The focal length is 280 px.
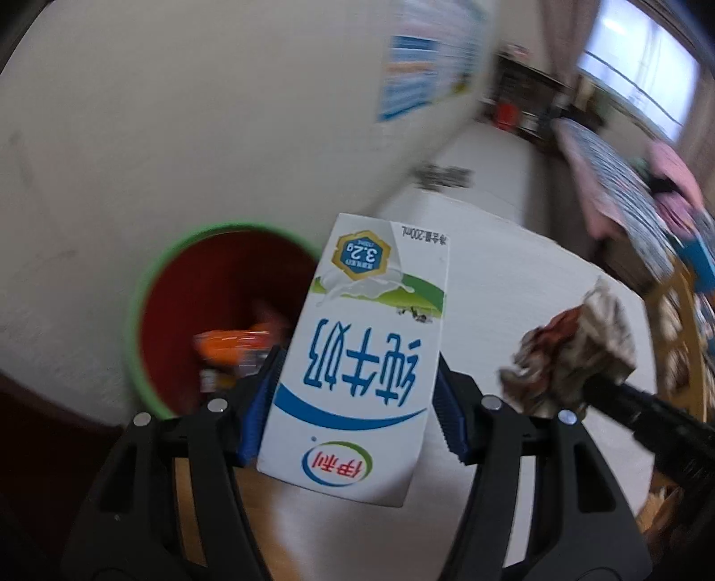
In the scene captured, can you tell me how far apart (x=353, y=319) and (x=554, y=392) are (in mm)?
103

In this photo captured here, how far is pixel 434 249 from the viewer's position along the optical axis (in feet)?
0.358

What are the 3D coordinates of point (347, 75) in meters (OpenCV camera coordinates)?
(-0.018, -0.465, 0.493)

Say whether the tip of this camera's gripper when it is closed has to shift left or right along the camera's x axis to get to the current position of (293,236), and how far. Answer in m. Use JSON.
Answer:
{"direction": "left", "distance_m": 0.070}

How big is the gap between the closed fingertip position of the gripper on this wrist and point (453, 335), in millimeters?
185

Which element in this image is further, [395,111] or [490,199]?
[490,199]

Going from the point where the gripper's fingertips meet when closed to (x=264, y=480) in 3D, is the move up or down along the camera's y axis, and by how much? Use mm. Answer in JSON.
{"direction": "down", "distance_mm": 137}

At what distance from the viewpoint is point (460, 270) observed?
335 millimetres

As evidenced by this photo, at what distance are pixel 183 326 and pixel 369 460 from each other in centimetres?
35.9

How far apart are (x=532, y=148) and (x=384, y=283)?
265.7cm

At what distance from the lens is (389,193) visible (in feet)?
3.680

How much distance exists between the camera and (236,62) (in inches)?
10.99

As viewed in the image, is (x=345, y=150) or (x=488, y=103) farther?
(x=488, y=103)

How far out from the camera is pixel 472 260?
0.345 metres

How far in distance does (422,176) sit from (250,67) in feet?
3.421

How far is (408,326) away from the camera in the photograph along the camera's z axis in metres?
0.093

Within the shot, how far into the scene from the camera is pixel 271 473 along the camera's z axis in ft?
0.243

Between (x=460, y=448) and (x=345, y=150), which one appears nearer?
(x=460, y=448)

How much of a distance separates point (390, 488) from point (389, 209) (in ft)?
3.574

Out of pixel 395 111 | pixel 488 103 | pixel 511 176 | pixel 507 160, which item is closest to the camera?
pixel 395 111

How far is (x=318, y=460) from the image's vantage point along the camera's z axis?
76mm

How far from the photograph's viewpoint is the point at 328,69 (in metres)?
0.438

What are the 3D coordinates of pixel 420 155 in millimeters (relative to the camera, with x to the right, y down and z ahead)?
(317, -613, 1217)

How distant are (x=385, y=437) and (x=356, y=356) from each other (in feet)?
0.097

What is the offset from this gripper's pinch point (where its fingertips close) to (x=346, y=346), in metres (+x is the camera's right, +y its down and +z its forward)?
(-0.003, -0.013, -0.041)

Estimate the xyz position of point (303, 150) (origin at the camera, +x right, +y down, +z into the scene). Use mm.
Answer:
(-112, -282, 538)

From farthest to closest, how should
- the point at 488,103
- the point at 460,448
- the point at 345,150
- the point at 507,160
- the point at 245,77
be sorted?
the point at 488,103
the point at 507,160
the point at 345,150
the point at 245,77
the point at 460,448
